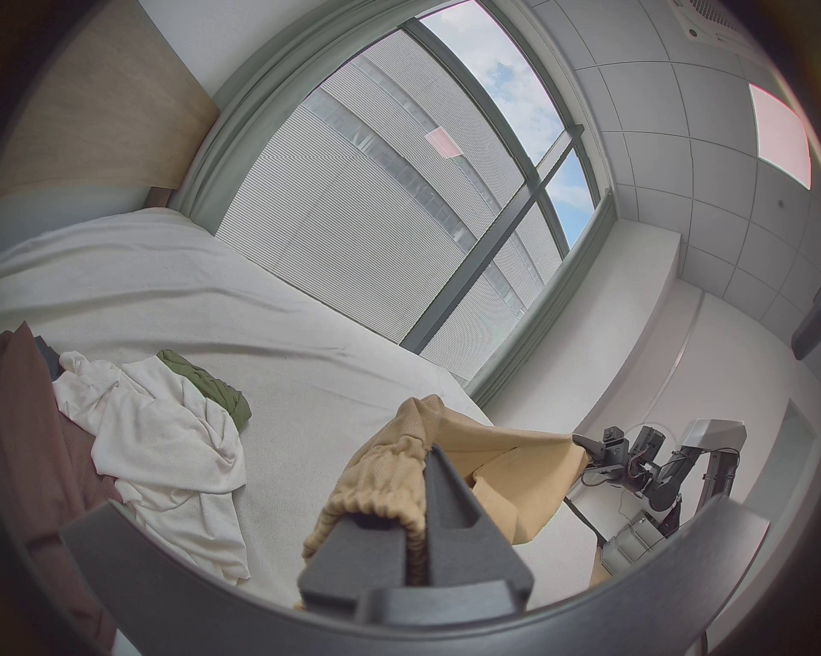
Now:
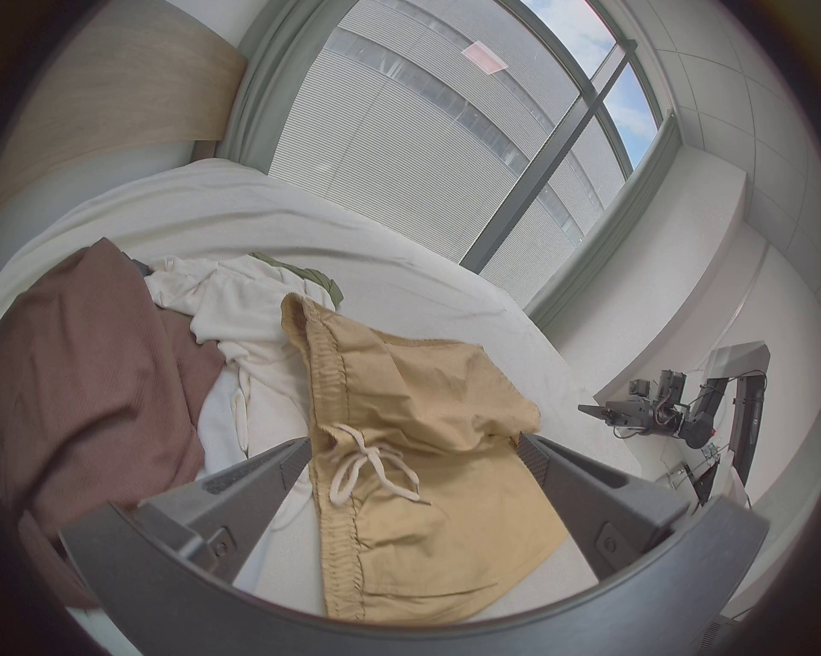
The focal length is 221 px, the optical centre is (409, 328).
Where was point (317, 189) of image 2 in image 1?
[261, 260]
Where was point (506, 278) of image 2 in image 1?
[449, 354]
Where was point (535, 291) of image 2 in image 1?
[478, 368]
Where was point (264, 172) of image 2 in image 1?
[212, 233]
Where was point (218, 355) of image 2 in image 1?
[116, 494]
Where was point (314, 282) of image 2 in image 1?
[216, 402]
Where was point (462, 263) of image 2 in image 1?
[403, 343]
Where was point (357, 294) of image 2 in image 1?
[271, 404]
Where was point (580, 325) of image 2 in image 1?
[521, 398]
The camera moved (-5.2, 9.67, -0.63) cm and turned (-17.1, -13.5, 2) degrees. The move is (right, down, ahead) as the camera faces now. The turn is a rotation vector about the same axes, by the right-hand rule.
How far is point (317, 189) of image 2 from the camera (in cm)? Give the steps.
In image 1: (261, 260)
Lens distortion: too large to triangulate
Depth by eye ≈ 95.7 cm
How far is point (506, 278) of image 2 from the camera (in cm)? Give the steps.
In image 1: (449, 354)
Lens distortion: small
Without the rotation = (449, 354) rotated by (17.1, 13.5, -2) degrees = (507, 284)
Shift in y = 284 − 278 = 6 px, too small to triangulate
Depth by eye ≈ 158.3 cm
